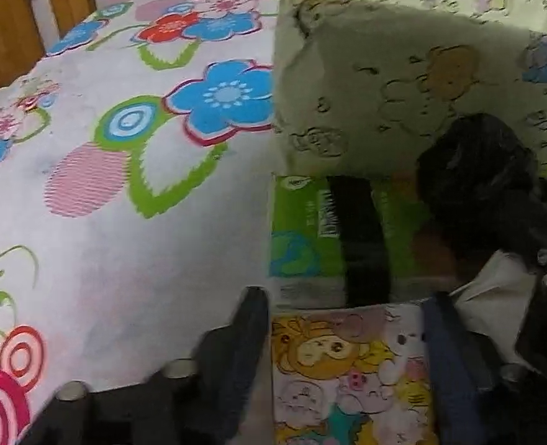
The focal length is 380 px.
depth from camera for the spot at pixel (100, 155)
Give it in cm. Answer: 21.5 cm
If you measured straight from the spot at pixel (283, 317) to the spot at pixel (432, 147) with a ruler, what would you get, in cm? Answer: 9.0 cm
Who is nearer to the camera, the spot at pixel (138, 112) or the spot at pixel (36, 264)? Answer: the spot at pixel (36, 264)
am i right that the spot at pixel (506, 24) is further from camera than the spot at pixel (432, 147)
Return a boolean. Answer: false
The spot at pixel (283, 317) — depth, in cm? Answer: 11.8 cm
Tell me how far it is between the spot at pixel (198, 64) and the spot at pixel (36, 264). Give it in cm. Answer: 18.5 cm
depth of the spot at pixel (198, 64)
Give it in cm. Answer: 27.1 cm
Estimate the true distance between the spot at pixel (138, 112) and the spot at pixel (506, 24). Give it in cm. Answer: 22.0 cm
